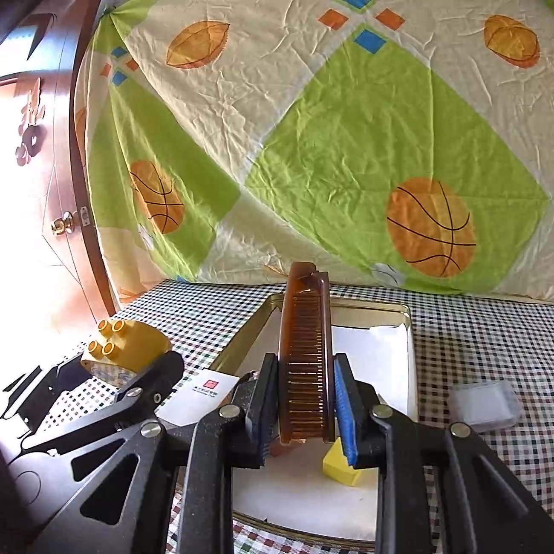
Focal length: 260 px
The brown comb @ x=307, y=349 is roughly 2.4 cm across.
The segment joining the brown comb @ x=307, y=349 and the tin @ x=409, y=324 has a length of 21.9 cm.
The estimated depth of the white card @ x=204, y=394 from the camera is 19.4 cm.
From the viewpoint of this photo, the tin @ x=409, y=324 is 29.5 cm away.
